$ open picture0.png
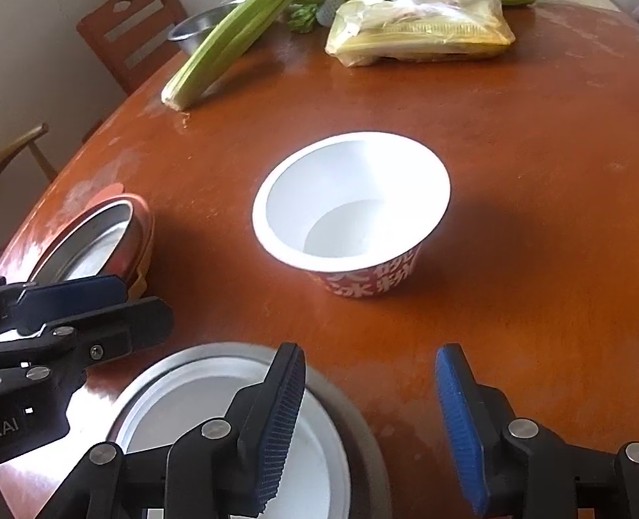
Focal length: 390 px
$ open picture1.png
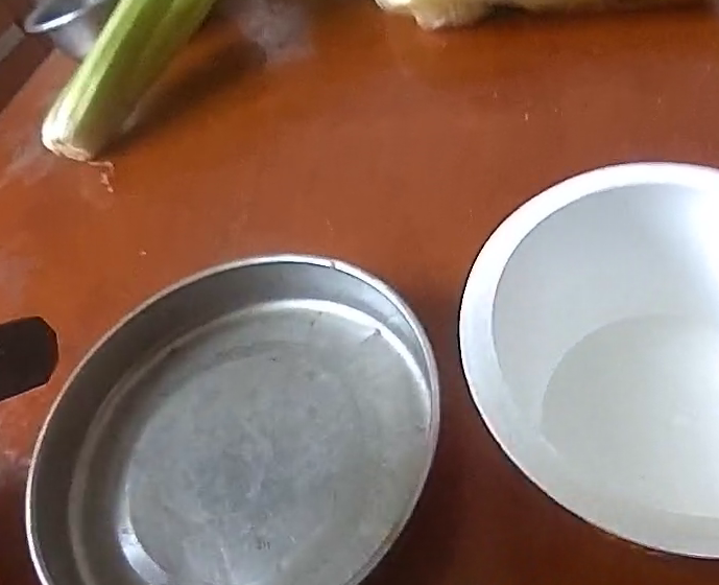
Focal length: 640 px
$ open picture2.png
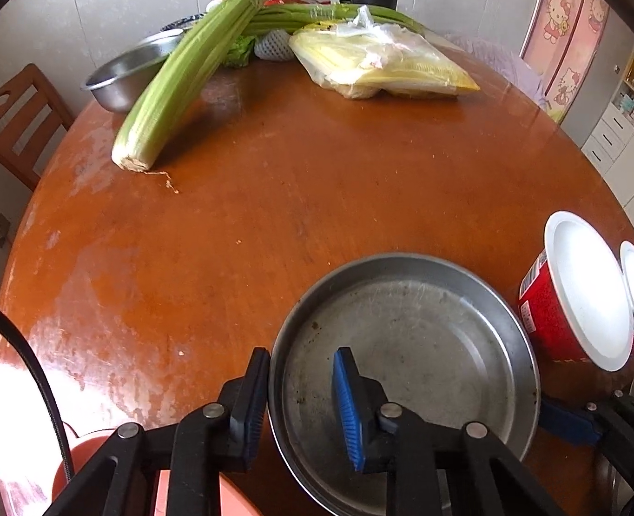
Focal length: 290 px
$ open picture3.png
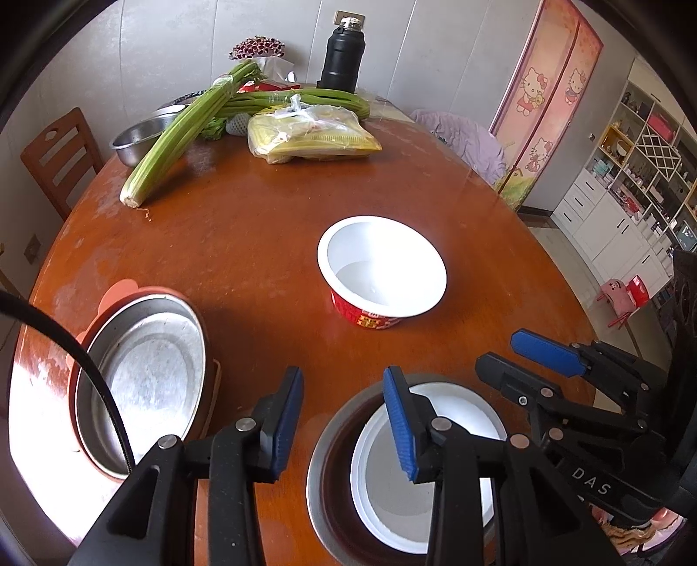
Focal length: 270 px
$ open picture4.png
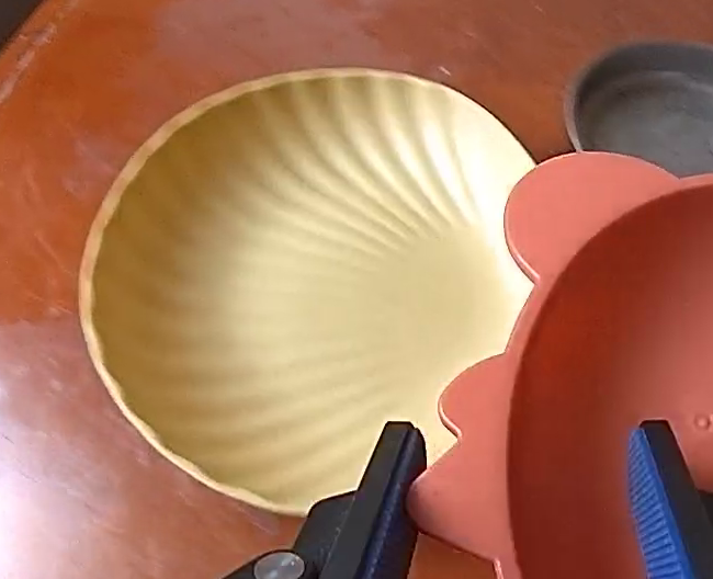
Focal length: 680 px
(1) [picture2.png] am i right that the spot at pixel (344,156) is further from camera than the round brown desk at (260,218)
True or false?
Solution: True.
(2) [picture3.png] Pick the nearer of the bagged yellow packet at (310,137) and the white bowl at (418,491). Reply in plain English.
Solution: The closer one is the white bowl.
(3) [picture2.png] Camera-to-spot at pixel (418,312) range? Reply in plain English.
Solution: Estimated at 6 in.
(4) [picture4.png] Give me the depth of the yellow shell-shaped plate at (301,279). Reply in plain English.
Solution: The depth is 8 in.
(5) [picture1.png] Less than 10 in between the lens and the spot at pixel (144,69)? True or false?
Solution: False.
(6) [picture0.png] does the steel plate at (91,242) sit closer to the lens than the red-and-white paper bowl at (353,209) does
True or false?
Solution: False.
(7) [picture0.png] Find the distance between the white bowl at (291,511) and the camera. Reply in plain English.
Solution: The camera is 6 in from the white bowl at (291,511).
